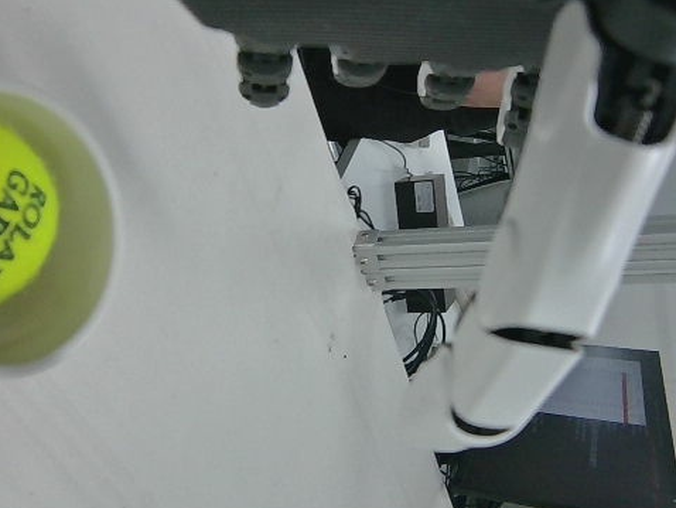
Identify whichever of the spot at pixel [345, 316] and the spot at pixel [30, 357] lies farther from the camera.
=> the spot at pixel [345, 316]
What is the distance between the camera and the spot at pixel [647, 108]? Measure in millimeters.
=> 76 millimeters
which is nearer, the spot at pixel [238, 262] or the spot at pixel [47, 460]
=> the spot at pixel [47, 460]
